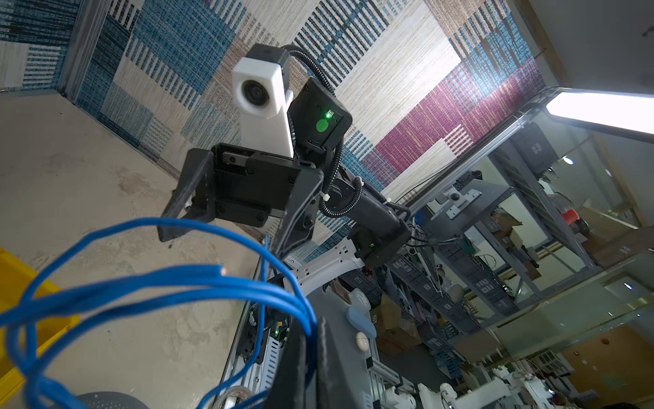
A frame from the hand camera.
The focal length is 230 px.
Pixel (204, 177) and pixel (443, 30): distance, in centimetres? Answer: I get 68.0 centimetres.
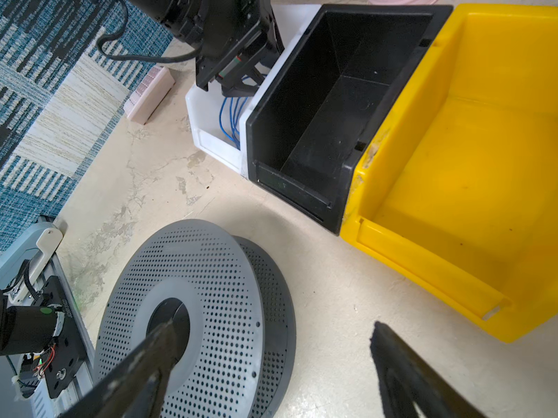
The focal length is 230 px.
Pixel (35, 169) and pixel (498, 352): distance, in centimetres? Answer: I get 81.6 centimetres.
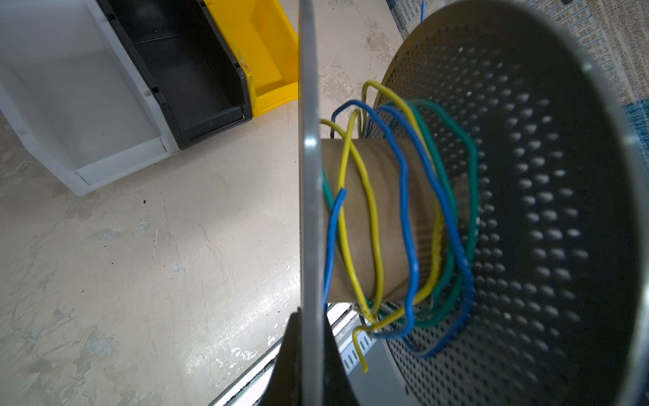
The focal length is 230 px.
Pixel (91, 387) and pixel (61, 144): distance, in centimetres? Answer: I get 27.9 centimetres.
